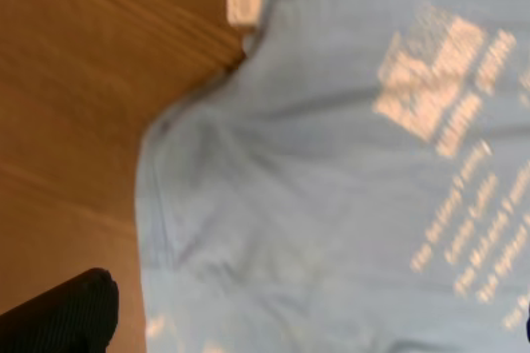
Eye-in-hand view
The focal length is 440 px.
fingertip-to-T-shirt @ (471,137) distance:
24.9 cm.
